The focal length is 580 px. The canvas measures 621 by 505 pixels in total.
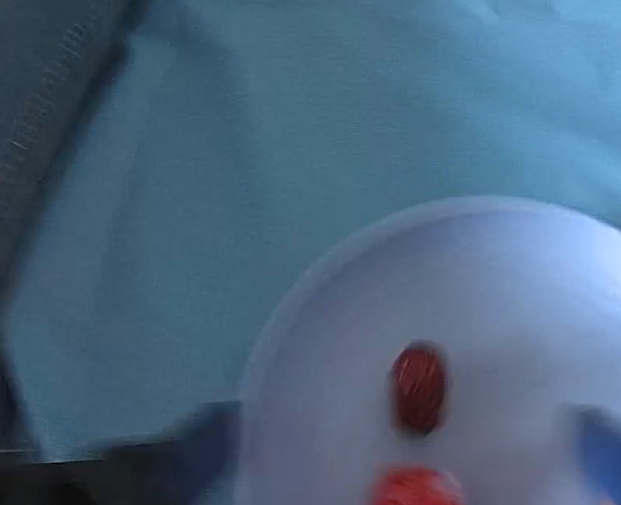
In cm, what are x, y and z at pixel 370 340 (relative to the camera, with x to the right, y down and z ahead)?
(2.1, 3.2, 20.9)

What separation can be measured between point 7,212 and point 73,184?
0.136 ft

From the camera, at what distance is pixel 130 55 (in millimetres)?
321

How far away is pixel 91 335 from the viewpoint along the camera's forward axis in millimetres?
227

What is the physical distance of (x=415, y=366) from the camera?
19.5 cm

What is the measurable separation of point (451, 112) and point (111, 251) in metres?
0.175

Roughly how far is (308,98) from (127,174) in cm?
9.7

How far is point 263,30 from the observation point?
318 mm

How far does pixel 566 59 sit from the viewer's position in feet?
0.965

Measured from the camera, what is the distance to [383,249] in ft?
0.705

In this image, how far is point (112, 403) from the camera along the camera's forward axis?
0.211 m

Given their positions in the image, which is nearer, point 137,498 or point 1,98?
point 137,498

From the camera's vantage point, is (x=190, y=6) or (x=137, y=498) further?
(x=190, y=6)

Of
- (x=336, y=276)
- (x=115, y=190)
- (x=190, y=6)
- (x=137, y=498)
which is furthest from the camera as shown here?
(x=190, y=6)

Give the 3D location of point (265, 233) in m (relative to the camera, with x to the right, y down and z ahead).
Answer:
(-0.019, -0.008, 0.249)

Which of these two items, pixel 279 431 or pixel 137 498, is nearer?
pixel 137 498

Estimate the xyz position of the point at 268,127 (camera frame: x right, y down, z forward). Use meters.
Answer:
(-0.021, -0.060, 0.279)

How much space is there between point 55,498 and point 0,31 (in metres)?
0.227

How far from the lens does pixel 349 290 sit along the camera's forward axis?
0.689ft

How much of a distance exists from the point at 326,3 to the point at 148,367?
0.231 metres

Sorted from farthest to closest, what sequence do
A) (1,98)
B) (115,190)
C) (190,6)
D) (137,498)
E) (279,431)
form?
(190,6) → (115,190) → (1,98) → (279,431) → (137,498)

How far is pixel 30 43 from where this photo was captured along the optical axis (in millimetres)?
249

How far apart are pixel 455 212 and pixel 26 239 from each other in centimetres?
19.1
